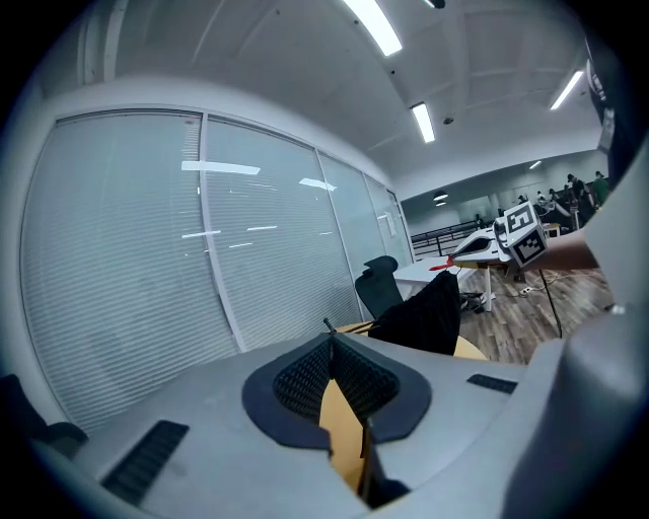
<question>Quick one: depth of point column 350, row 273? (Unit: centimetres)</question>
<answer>148 cm</answer>
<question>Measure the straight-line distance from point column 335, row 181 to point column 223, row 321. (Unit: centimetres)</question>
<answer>162 cm</answer>
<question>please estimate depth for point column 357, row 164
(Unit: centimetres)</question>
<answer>224 cm</answer>
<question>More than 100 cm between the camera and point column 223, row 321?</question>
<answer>no</answer>
